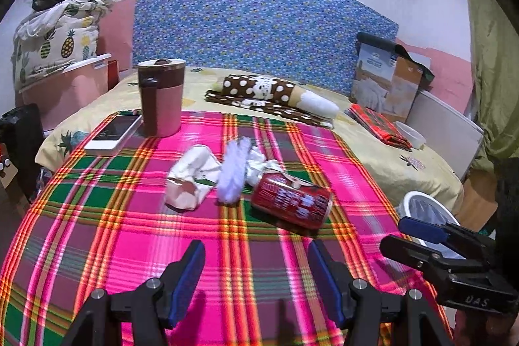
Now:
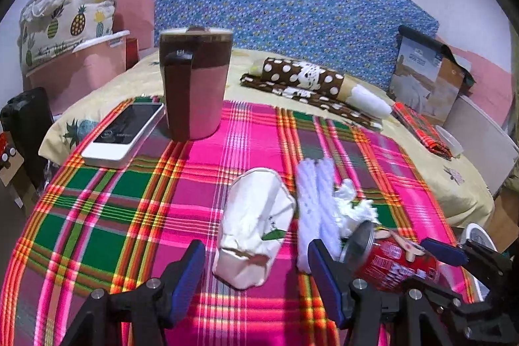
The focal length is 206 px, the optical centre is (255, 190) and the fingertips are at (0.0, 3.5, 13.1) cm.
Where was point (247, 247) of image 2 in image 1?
[180, 176]
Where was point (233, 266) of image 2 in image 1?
[173, 190]
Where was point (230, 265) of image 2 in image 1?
[171, 190]
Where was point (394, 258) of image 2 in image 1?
[280, 185]
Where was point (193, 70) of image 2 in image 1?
[158, 89]
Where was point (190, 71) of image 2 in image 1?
[156, 90]
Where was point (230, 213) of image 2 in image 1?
[175, 165]
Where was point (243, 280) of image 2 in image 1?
[181, 202]
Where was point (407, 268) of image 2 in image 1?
[294, 193]
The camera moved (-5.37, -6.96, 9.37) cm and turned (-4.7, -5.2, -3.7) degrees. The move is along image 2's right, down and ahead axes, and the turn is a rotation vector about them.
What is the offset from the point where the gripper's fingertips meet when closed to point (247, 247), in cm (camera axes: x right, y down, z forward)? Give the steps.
In image 1: (180, 176)
Lens distortion: small
With the camera's turn undone = (180, 176) rotated by (4.7, 5.2, 3.7) degrees = (201, 155)
Disparity in y = 155 − 247 = -92 px
Pixels from centre = 155 − 190 = -35 px
Depth = (focal length × move down − pixels from centre × move ahead) ÷ disparity = (206 × (-6.96) − (-35) × 9.37) ÷ (-92) = (-1433.76 − (-327.95)) ÷ (-92) = -1105.81 ÷ (-92) = 12.0 cm
Right of the camera = (x − centre x) × depth ÷ focal length = (247 − 255) × 12.0 ÷ 206 = -0.5 cm
Down from the camera = (y − centre y) × depth ÷ focal length = (247 − 190) × 12.0 ÷ 206 = 3.3 cm
Offset = (right, down, depth) − fingertips = (-0.5, 3.3, 12.0) − (0.0, 3.5, 13.1) = (-0.5, -0.2, -1.1) cm
Between the fingers? yes
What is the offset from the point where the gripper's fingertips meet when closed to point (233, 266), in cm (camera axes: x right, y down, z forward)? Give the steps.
In image 1: (173, 190)
Lens distortion: small
With the camera's turn undone = (173, 190) rotated by (4.7, 5.2, 3.7) degrees = (194, 169)
Disparity in y = 169 − 266 = -97 px
Pixels from centre = 169 − 190 = -21 px
Depth = (focal length × move down − pixels from centre × move ahead) ÷ disparity = (206 × (-6.96) − (-21) × 9.37) ÷ (-97) = (-1433.76 − (-196.77)) ÷ (-97) = -1236.99 ÷ (-97) = 12.8 cm
Right of the camera ≈ -1.5 cm
Down from the camera ≈ 4.9 cm
Offset = (right, down, depth) − fingertips = (-1.5, 4.9, 12.8) − (0.0, 3.5, 13.1) = (-1.5, 1.4, -0.3) cm
Between the fingers? maybe
